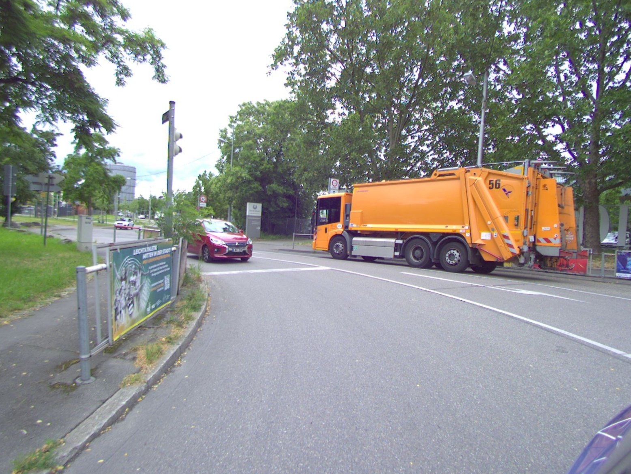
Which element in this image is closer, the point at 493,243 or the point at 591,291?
the point at 591,291

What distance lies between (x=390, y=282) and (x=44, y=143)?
39.8 m

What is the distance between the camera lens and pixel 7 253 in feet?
32.2

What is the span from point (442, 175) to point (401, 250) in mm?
2945

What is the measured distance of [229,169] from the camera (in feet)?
121

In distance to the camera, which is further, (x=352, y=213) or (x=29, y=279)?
(x=352, y=213)

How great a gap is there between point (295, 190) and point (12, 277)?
36388 mm

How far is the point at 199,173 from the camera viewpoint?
161ft

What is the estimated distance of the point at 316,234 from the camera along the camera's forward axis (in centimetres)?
1846

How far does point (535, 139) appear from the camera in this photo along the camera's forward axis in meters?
22.4

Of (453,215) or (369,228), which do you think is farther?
(369,228)

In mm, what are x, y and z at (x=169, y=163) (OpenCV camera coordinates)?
(-2846, -1375, 7640)

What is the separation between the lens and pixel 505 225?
41.4 feet

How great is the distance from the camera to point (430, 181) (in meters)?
14.6

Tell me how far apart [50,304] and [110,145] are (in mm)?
59026

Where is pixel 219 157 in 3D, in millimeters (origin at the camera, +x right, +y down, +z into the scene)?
(-9569, -7614, 39452)

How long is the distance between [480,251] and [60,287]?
11733mm

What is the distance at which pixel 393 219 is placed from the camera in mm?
15686

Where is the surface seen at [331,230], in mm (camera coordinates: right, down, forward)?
(686, -303, 18012)

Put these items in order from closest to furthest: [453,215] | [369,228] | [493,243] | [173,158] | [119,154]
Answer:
[173,158]
[493,243]
[453,215]
[369,228]
[119,154]

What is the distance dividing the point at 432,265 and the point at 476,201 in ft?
8.56

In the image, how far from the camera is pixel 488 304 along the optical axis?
7.72m

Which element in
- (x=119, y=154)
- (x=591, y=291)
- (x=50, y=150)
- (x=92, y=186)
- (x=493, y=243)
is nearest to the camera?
(x=591, y=291)
